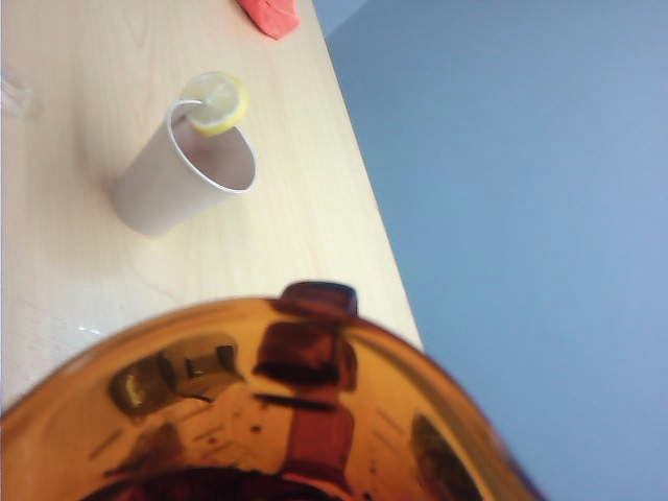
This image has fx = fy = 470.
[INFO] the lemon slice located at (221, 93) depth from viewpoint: 34.5 cm
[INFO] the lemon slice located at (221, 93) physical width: 4.6 cm
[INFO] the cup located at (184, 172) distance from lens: 31.1 cm
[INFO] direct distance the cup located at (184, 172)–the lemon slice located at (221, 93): 7.3 cm
